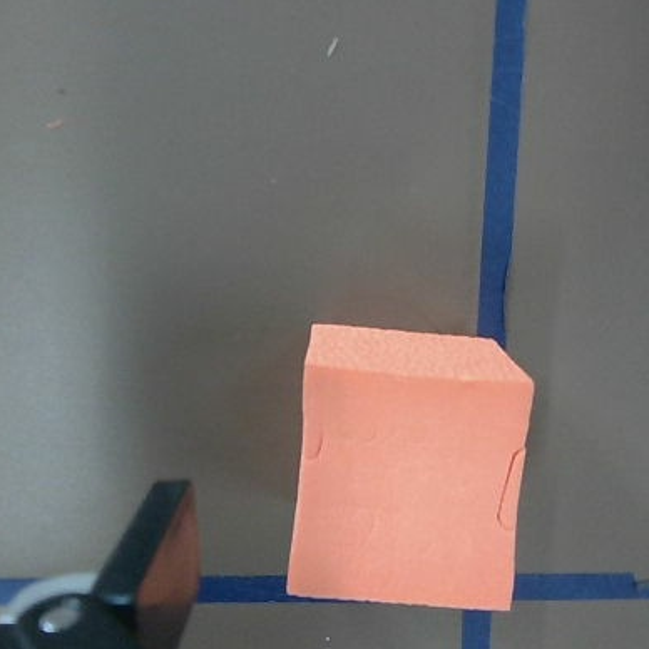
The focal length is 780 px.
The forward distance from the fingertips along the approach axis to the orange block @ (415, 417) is 37 millimetres.
